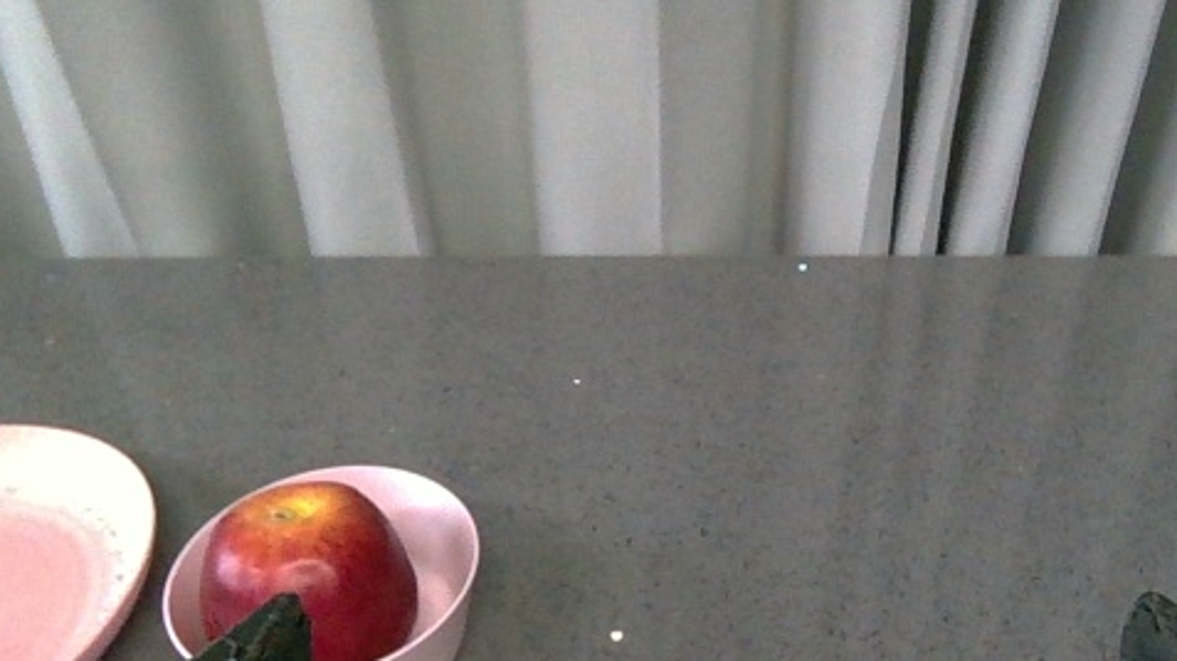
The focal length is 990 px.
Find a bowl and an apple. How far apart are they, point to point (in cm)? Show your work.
Bowl: pixel (433, 524), depth ≈ 42.2 cm
Apple: pixel (314, 538), depth ≈ 35.2 cm
Difference across the image ≈ 2.9 cm
Depth difference = 42.2 − 35.2 = 7.0 cm
Total distance = √(difference across the image² + depth difference²) = √(2.9² + 7.0²) = 7.6 cm
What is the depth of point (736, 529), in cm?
46.8
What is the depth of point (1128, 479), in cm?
49.9
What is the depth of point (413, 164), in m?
0.702
